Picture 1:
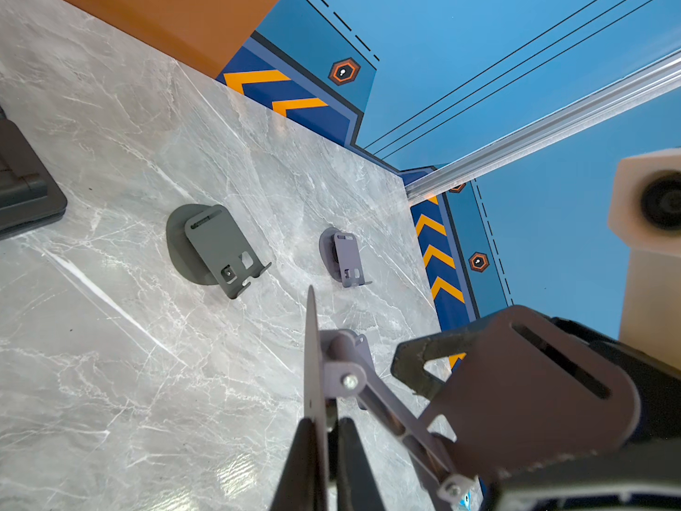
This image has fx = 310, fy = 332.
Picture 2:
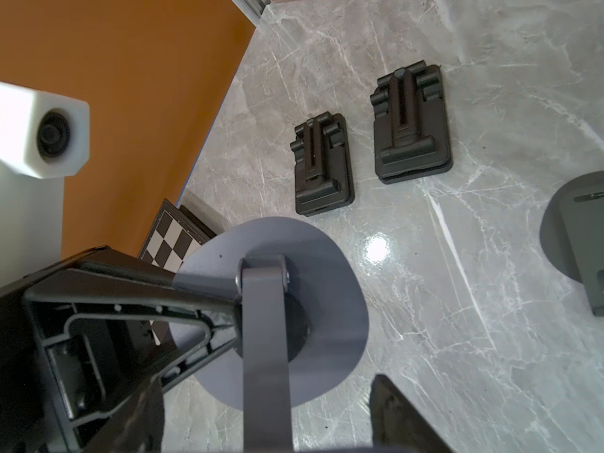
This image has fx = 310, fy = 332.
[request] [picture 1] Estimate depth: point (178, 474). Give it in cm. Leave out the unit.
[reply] 24.3
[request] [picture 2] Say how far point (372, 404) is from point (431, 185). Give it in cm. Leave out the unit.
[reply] 26.5
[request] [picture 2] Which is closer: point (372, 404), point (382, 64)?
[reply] point (372, 404)
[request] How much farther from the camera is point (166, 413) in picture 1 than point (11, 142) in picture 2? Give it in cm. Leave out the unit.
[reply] 14.2
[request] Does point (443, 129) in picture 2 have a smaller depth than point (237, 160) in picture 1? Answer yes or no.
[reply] Yes
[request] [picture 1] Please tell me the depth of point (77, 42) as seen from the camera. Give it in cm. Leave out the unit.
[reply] 27.4
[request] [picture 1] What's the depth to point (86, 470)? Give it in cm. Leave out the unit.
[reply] 20.2
